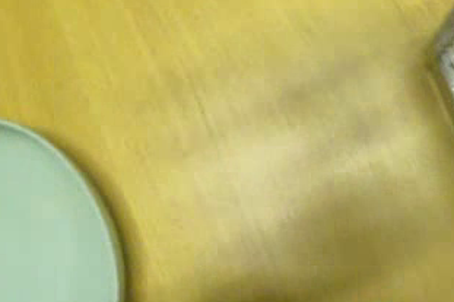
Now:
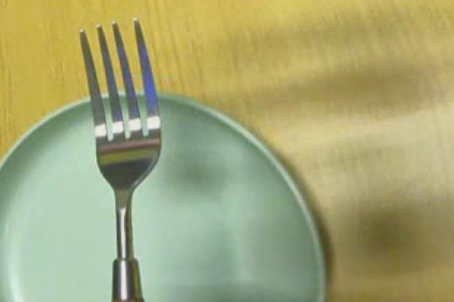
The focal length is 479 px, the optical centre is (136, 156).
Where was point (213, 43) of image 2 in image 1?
[21, 71]
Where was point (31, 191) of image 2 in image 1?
out of view
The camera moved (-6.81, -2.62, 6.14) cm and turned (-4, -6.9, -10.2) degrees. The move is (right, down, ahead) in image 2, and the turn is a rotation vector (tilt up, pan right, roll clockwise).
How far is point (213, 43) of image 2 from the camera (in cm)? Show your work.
Same point in image 1: (21, 71)
Lens distortion: too large to triangulate
Depth: about 25.6 cm
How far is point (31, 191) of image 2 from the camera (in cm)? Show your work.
Same point in image 1: out of view, so can't triangulate
Depth: about 27.8 cm
